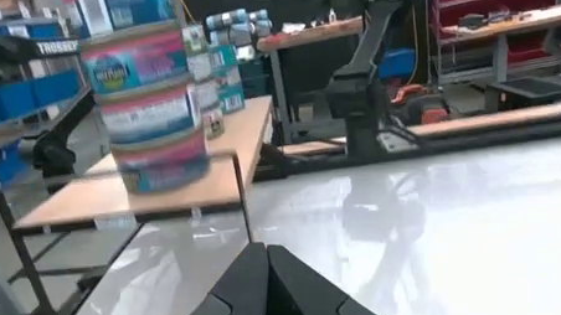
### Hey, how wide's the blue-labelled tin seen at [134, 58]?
~3.9 centimeters.

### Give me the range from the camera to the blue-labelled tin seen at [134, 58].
~29.2 centimeters.

